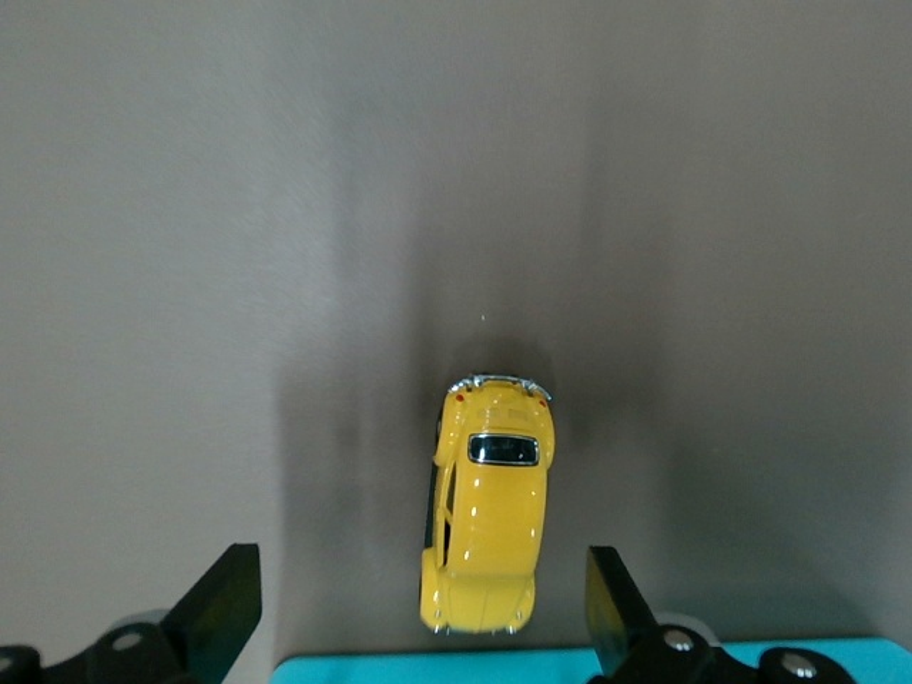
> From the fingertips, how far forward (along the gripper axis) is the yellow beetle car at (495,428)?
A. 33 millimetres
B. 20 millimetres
A.
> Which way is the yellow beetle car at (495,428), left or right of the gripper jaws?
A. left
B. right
B.
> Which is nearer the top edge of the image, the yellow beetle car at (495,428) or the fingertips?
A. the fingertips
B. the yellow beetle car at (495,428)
B.
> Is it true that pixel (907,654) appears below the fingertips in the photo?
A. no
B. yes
B.
